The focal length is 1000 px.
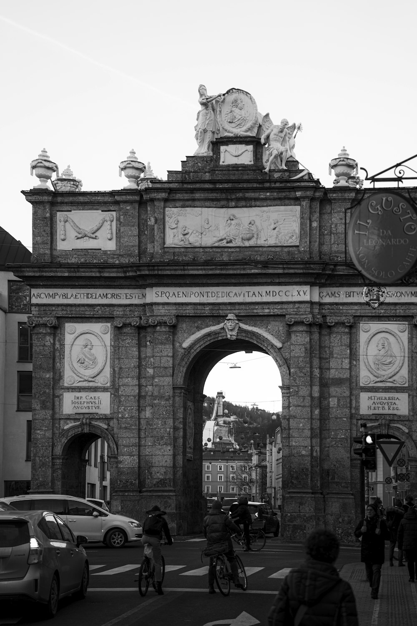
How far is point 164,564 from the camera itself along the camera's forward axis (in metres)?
20.2

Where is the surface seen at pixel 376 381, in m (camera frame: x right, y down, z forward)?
(6.80, 2.77, 40.53)

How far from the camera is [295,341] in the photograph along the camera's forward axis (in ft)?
133

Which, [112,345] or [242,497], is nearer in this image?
[242,497]

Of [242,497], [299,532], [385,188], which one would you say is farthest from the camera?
[299,532]

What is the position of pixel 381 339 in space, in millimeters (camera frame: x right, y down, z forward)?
(7031, 1091, 40688)

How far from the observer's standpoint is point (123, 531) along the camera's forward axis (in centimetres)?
3266

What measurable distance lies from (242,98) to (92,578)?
25.0m

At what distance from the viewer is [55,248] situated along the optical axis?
42250mm

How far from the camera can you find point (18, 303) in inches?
2211

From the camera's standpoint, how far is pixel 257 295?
4100 cm

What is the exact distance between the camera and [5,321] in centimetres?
5544

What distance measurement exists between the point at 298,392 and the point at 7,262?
24.8m

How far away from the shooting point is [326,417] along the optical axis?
133ft

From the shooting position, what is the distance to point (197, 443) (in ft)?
146

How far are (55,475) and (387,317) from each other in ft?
49.4

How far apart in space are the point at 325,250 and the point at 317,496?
9.94 metres

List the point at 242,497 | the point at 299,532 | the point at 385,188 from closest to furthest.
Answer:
the point at 385,188
the point at 242,497
the point at 299,532

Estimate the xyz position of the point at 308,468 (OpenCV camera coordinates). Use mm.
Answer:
(3950, 6160, 39656)

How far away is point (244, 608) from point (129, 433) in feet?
78.6

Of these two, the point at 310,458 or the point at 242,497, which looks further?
the point at 310,458

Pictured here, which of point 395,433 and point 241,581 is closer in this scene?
point 241,581

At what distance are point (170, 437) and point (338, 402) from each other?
6.95 metres
